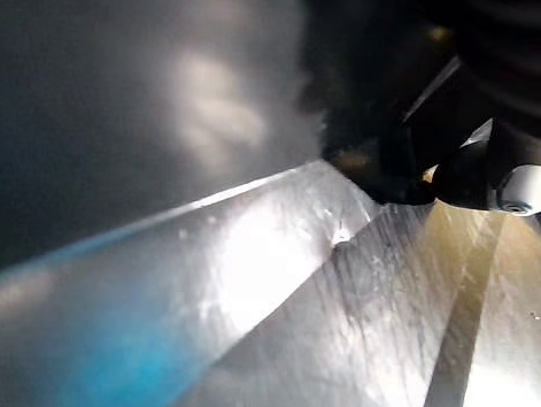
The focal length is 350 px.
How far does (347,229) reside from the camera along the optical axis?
71 mm

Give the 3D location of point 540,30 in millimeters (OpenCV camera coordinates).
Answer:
(31, -20, 37)

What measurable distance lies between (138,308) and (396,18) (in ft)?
0.179

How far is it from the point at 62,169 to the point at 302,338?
5.7 centimetres

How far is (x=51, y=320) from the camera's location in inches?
1.70

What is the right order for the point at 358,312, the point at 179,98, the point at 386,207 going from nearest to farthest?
the point at 179,98 → the point at 358,312 → the point at 386,207

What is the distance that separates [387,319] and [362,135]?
0.039m

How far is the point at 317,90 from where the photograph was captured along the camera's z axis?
0.180 ft

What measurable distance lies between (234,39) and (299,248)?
1.43 inches

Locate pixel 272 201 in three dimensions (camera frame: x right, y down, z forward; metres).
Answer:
(0.001, 0.000, 0.065)

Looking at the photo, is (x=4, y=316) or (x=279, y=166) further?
(x=279, y=166)

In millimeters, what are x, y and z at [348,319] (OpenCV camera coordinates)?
(14, 20, 58)

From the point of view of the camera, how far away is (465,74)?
0.059 m

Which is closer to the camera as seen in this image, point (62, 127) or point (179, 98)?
point (179, 98)

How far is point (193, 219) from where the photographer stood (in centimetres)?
5.8

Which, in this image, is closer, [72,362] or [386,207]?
[72,362]

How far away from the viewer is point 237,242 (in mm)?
58

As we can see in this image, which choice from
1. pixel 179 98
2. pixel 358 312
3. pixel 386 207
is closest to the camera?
pixel 179 98

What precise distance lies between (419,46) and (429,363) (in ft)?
0.187

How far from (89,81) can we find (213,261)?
0.039 meters

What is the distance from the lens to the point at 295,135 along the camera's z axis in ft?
0.203

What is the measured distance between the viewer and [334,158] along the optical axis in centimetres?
7.7

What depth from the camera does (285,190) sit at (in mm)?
68
